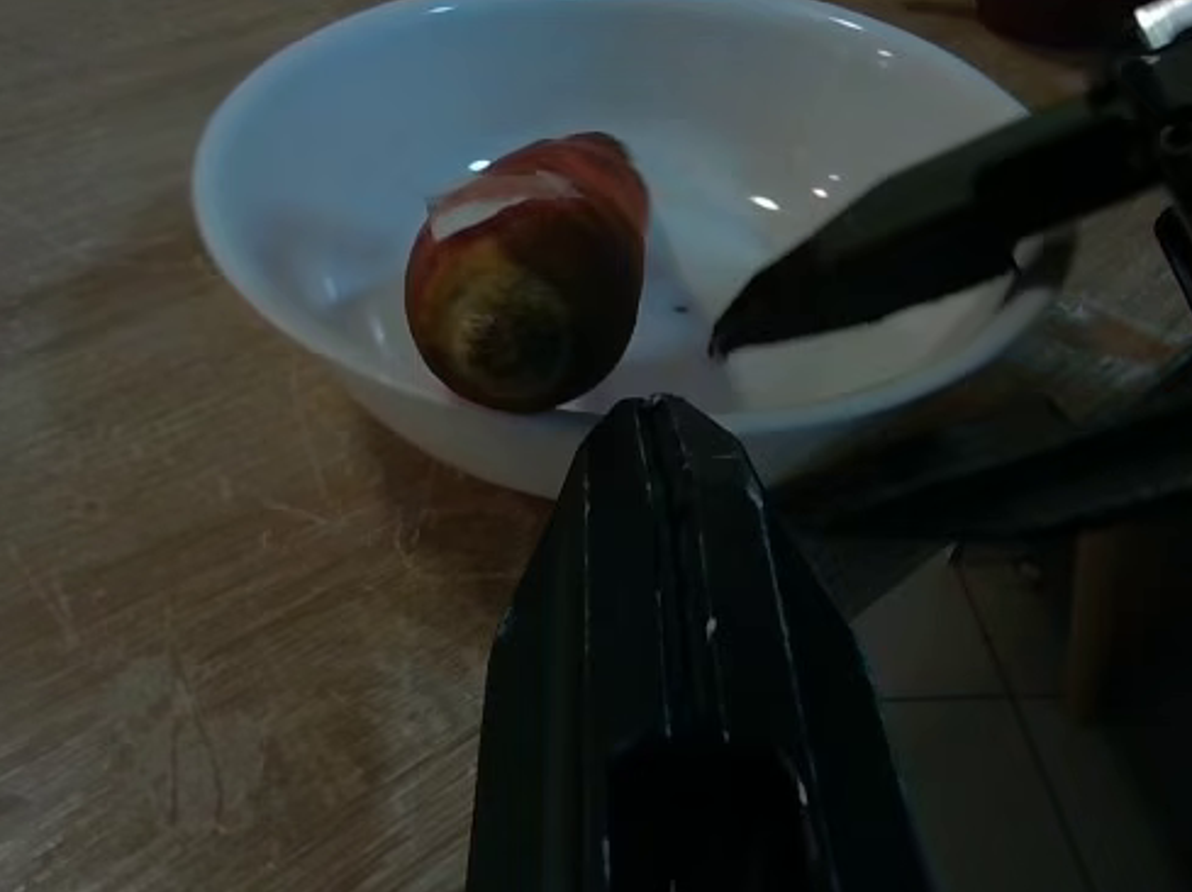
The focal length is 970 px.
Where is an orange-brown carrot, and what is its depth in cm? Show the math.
Position in the image: (527, 269)
Opposite edges: (405, 272), (644, 272)
Size in pixels = 644 - 405 = 239 px
True size ≈ 3.1 cm
Depth = focal length · true size / size in pixels = 970 · 3.1 / 239 = 12.6 cm
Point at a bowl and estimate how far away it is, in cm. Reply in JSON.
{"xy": [283, 147], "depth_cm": 19.4}
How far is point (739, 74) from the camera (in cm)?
23.1
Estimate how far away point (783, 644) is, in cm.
6.8
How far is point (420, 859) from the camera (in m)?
0.130
